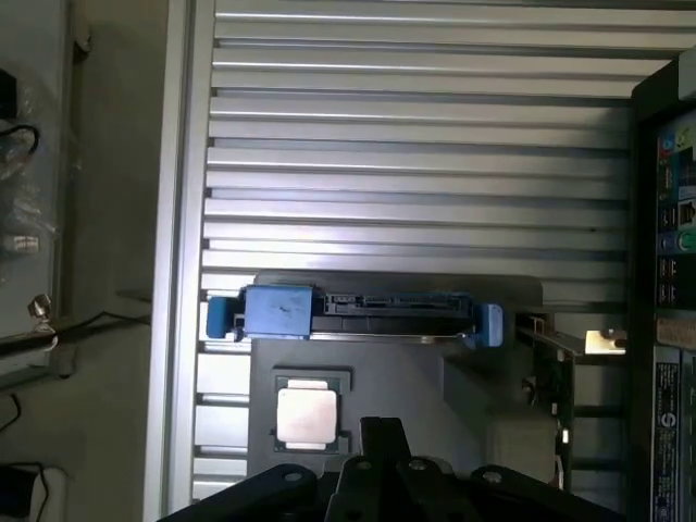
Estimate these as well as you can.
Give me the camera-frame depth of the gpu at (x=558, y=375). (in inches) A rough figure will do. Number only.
10
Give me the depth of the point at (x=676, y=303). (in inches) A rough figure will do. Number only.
11
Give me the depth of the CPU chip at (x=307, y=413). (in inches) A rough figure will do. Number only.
12
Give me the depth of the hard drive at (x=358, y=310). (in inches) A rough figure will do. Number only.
7
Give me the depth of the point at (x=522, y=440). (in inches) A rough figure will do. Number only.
7
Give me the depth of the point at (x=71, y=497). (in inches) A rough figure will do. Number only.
46
